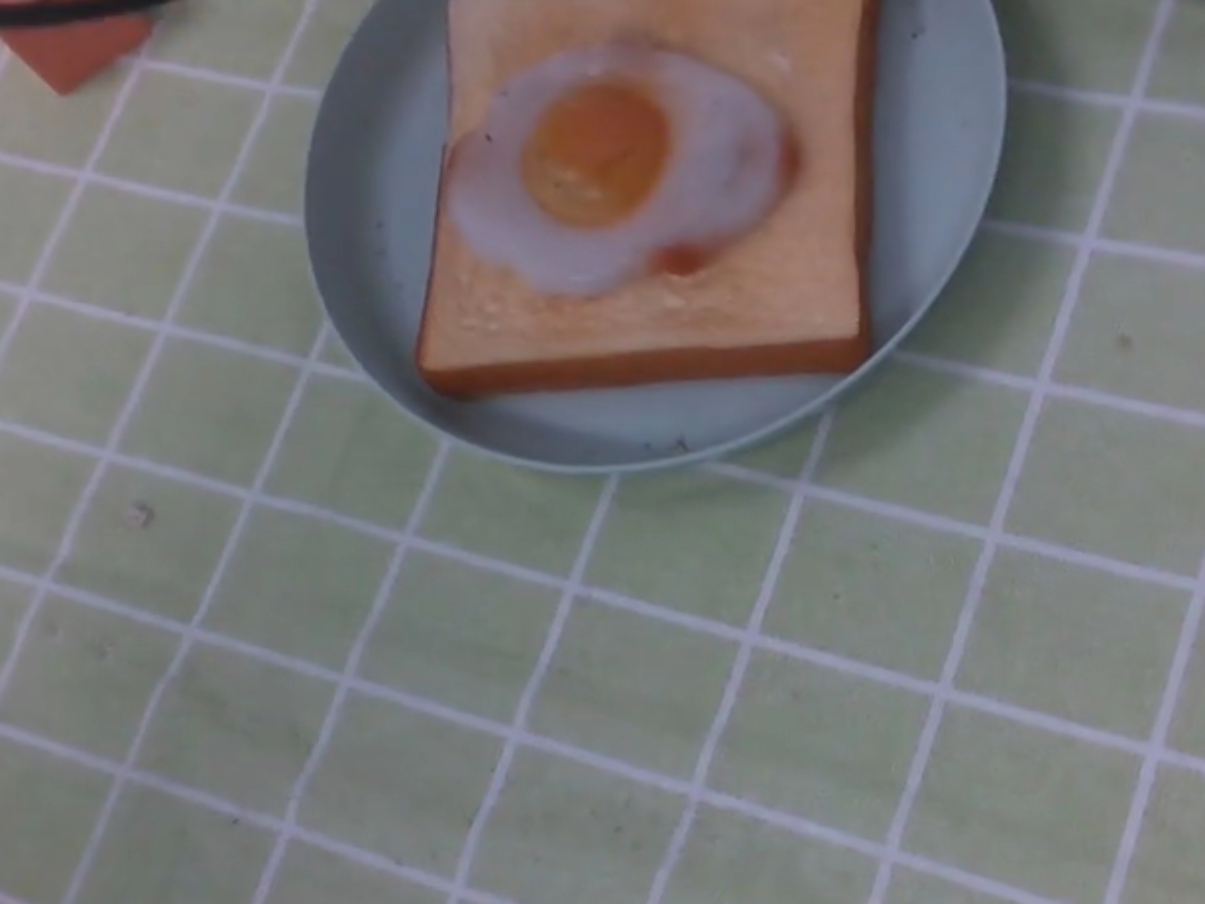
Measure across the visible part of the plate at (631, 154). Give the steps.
True size ≈ 18.4 cm
Endpoints: (308, 187), (1002, 117)
Apparent size = √((1002 - 308)² + (187 - 117)²) = 698 px
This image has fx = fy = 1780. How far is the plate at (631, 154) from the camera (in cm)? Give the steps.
Depth = focal length · true size / apparent size = 1780 · 18.4 / 698 = 46.9 cm
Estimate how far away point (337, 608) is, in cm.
45.4
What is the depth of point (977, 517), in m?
0.417
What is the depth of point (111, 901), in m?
0.444
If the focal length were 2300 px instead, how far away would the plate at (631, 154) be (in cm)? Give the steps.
Depth = focal length · true size / apparent size = 2300 · 18.4 / 698 = 60.6 cm
